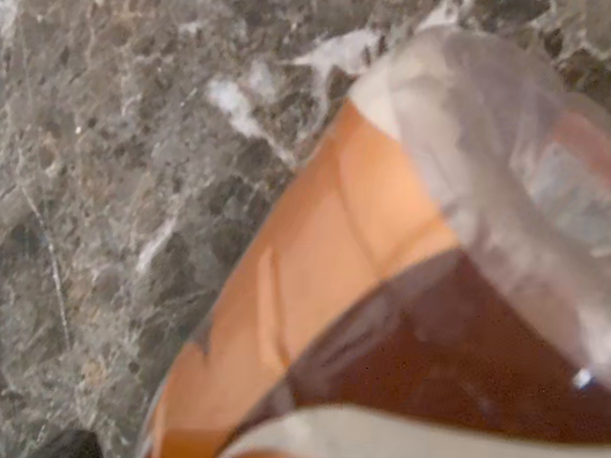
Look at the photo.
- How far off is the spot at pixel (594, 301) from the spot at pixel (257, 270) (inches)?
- 1.6 inches.
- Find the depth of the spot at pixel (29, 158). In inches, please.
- 6.9 inches.
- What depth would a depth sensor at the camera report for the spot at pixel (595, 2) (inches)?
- 3.8 inches.
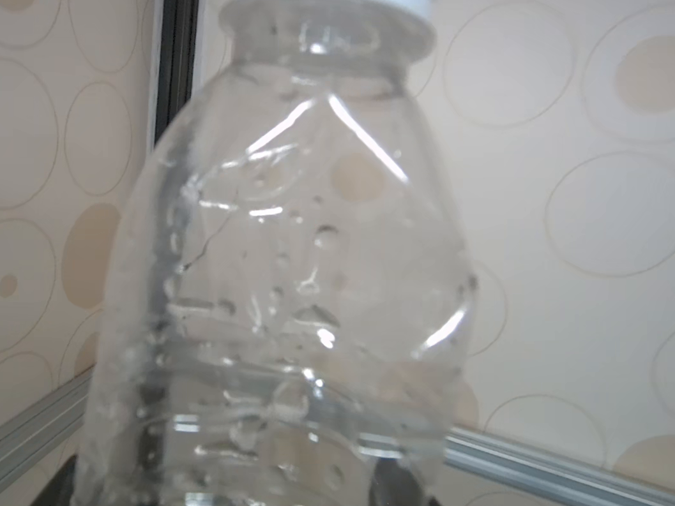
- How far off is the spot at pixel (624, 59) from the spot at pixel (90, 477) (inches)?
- 19.5 inches.
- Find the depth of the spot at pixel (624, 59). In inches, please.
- 16.8 inches.
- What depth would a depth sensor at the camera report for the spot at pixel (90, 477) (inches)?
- 2.3 inches.
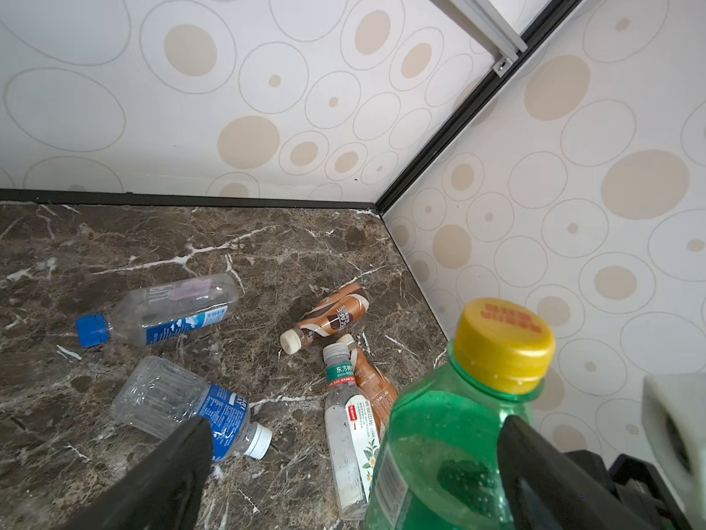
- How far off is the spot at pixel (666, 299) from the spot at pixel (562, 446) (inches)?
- 13.3 inches.
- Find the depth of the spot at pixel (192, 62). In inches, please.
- 14.4 inches.
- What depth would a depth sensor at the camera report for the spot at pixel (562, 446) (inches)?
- 24.2 inches.
